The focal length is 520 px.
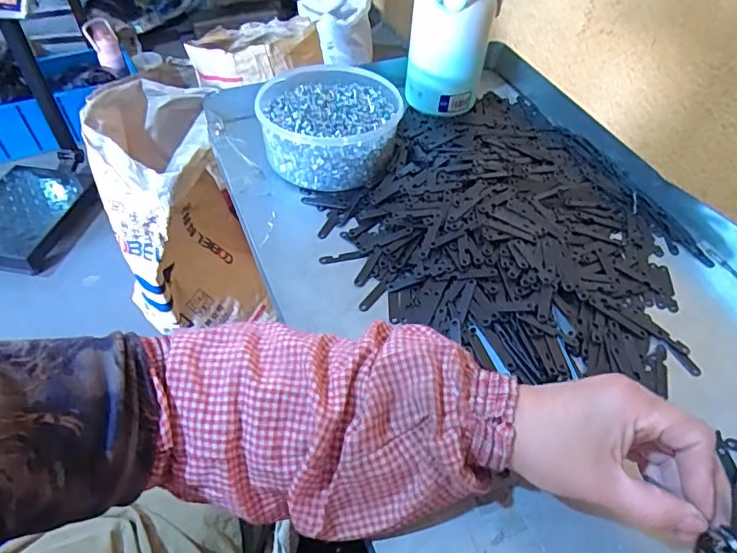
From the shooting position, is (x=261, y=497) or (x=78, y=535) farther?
(x=78, y=535)

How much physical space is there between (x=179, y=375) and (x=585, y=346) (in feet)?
0.996

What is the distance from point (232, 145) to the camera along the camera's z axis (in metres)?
0.597

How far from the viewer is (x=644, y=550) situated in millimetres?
319

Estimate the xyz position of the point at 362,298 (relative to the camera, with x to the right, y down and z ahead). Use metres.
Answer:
(-0.005, 0.019, 0.446)

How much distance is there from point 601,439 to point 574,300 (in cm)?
17.8

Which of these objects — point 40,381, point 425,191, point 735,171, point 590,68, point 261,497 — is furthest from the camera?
point 590,68

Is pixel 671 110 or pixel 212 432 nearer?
pixel 212 432

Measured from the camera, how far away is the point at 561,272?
0.442 metres

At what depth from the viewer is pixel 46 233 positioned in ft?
5.137

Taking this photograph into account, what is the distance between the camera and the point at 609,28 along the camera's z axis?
1.414 meters

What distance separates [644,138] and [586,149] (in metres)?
0.988

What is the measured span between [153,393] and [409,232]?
26.8 cm

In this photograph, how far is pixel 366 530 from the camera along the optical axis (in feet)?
1.012

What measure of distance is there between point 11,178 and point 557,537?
6.405 ft

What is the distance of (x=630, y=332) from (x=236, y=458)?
32.2cm

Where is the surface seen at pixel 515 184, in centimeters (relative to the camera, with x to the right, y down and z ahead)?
(14.8, -9.3, 52.2)

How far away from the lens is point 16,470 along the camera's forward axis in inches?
9.44

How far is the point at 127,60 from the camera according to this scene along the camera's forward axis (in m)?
1.943

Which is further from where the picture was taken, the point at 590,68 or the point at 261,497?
the point at 590,68

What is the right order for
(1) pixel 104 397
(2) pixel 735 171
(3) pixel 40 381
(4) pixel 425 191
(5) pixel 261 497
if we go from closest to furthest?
1. (3) pixel 40 381
2. (1) pixel 104 397
3. (5) pixel 261 497
4. (4) pixel 425 191
5. (2) pixel 735 171

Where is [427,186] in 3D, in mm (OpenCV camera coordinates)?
(59, -91, 517)

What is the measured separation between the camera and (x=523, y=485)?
0.346 meters
